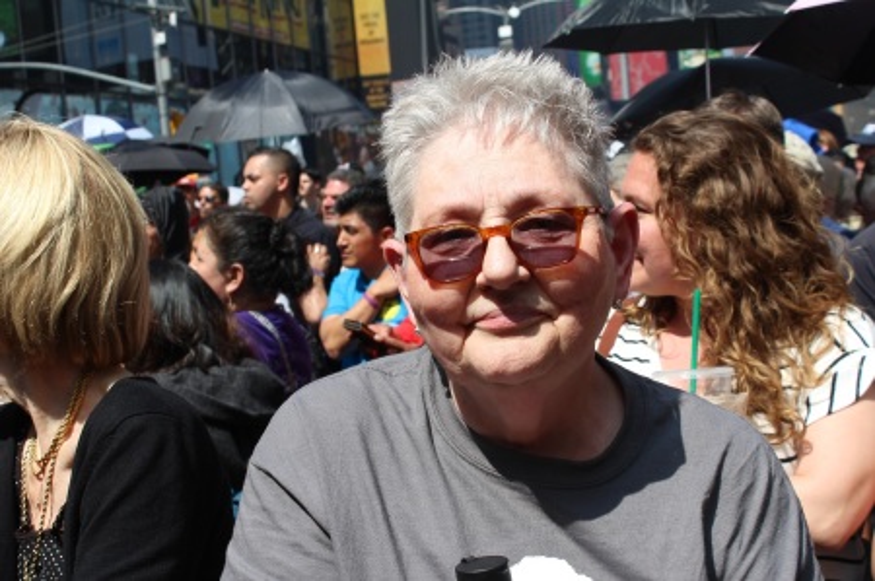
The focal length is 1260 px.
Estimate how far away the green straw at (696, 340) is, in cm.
290.2
